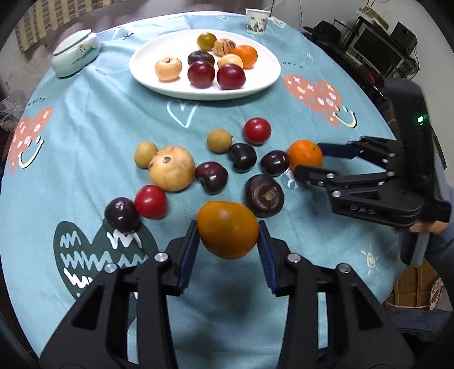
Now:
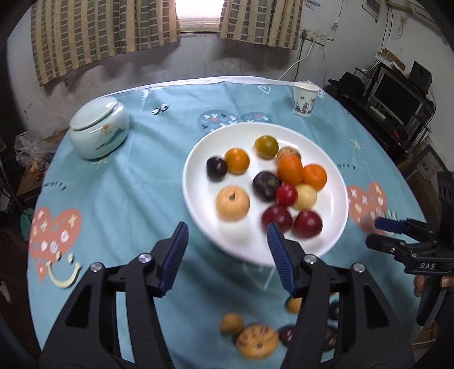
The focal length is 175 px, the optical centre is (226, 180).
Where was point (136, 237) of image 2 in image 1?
[90, 104]
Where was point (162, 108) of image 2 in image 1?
[128, 34]
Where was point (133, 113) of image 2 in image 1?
[104, 42]
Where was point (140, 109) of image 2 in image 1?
[110, 39]
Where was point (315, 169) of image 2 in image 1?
[244, 47]
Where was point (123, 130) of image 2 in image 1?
[94, 49]
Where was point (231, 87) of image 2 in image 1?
[191, 18]
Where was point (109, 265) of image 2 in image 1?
[65, 129]
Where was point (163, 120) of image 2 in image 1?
[128, 41]
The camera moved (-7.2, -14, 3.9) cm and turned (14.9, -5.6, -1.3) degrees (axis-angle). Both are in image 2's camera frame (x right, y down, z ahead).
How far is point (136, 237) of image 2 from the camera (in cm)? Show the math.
Match in image 1: (90, 104)
Lens distortion: too large to triangulate
Depth ≈ 19.5 cm
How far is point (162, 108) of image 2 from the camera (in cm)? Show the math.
Match in image 1: (128, 34)
Lens distortion: too large to triangulate
Depth ≈ 36.7 cm
